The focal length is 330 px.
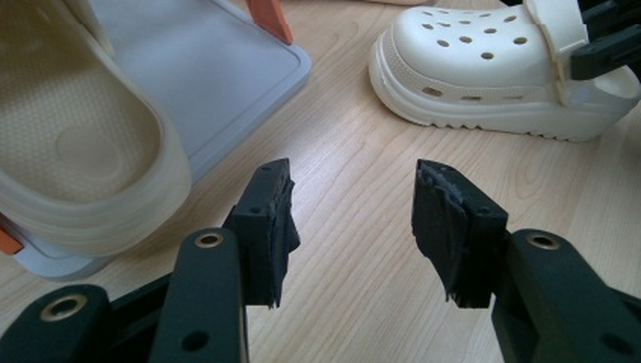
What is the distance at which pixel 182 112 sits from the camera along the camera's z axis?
235mm

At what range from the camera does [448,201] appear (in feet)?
0.279

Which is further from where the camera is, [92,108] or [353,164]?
[353,164]

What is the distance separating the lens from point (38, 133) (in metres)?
0.172

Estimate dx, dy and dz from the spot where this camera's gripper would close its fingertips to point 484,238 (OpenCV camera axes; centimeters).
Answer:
(2.8, 1.1, -3.6)

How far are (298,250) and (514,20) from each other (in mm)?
243

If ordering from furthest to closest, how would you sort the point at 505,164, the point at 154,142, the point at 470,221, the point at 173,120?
the point at 505,164 > the point at 173,120 > the point at 154,142 > the point at 470,221

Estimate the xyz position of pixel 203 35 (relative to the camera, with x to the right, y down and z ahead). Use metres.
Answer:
(-0.098, -0.122, 0.273)

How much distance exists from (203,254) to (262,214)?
16 mm

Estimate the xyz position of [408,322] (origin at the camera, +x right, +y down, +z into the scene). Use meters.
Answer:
(0.056, 0.090, 0.208)

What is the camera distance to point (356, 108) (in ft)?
0.935

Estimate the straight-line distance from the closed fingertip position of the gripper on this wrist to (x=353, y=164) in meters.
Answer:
0.147

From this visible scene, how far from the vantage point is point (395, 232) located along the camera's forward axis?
0.777 ft

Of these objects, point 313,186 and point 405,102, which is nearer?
point 313,186

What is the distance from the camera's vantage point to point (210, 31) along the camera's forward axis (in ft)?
0.909

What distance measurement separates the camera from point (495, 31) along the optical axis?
10.17 inches

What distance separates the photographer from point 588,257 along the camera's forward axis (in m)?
0.265

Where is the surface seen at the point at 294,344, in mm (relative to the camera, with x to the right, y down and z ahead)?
(-15, 94, 188)

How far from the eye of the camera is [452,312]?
0.218 metres

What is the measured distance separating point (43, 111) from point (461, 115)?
0.295m

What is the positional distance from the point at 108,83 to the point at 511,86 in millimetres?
285

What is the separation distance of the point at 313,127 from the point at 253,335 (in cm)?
15.6

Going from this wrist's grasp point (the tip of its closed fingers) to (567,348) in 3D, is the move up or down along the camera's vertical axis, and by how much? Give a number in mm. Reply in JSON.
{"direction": "down", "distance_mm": 23}

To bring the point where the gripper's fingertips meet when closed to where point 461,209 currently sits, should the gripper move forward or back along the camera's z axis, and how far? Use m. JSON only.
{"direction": "back", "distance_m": 0.032}

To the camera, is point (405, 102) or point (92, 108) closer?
point (92, 108)

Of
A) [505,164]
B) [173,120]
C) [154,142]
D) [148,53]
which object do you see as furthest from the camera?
[505,164]

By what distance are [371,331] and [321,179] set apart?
10.8 cm
